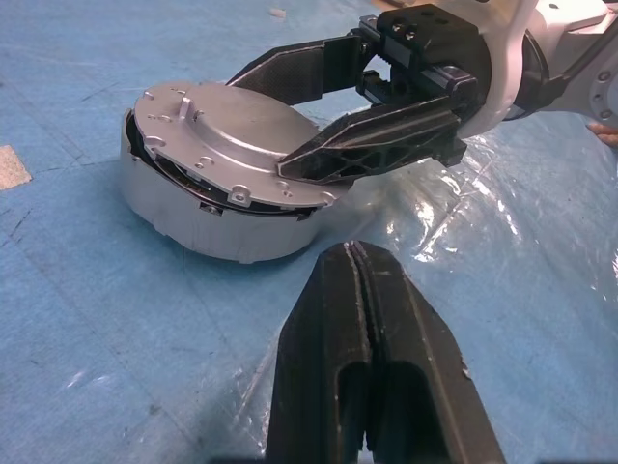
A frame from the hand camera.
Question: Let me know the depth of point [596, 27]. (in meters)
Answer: 0.176m

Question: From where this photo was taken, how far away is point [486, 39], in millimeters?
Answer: 158mm

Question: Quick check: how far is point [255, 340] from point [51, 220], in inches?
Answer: 3.6in

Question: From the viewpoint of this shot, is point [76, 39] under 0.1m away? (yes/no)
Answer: No

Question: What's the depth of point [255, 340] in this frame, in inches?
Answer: 5.6in

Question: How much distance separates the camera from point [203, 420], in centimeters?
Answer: 11.7cm

